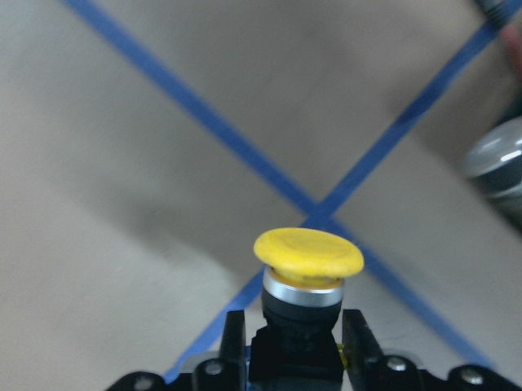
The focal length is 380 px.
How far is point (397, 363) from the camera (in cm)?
11.1
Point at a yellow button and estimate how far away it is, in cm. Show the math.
Pixel: (307, 257)
Edge pixels: (255, 253), (363, 261)
Size in the image = √((363 − 255)² + (261 − 253)²) = 108 px
Actual size ≈ 4.2 cm
Depth = focal length × actual size ÷ size in the image = 380 × 4.2 ÷ 108 = 14.8 cm
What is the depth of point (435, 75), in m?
0.206
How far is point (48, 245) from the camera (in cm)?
20.9
